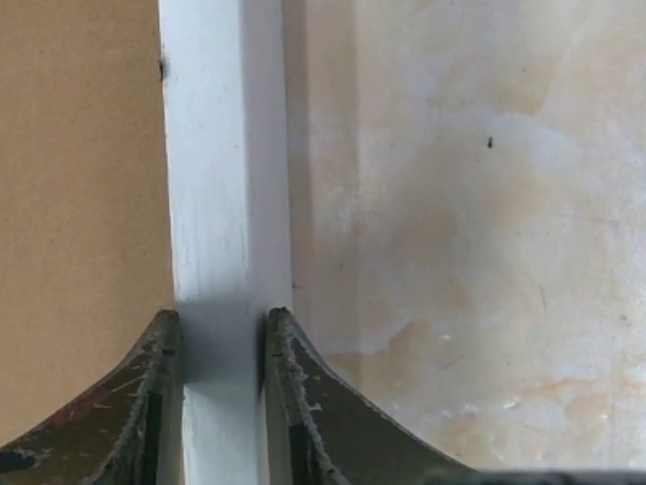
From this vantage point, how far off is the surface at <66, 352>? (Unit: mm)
That's 162 millimeters.

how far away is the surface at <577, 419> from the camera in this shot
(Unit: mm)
The surface at <577, 419> sits about 152 millimeters away.

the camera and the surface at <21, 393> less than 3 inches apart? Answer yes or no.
no

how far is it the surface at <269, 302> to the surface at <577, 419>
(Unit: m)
Just about 0.069 meters.

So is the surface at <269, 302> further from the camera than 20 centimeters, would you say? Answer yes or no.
no

